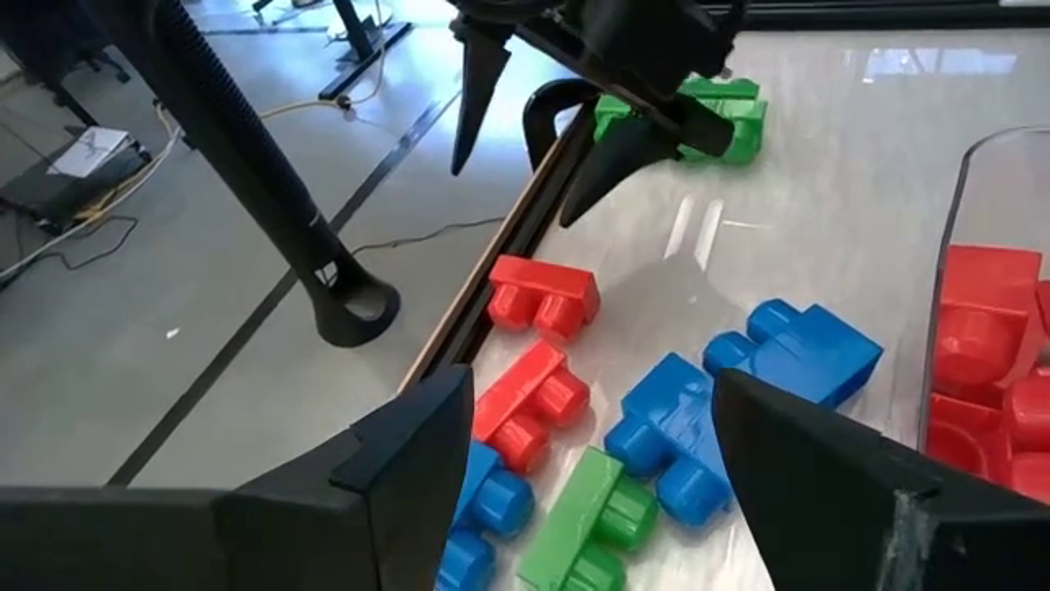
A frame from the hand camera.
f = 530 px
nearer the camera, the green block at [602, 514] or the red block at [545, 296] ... green block
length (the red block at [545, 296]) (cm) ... 6.2
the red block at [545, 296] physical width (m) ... 0.040
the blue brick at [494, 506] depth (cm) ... 23.8
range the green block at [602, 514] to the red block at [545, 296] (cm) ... 12.9
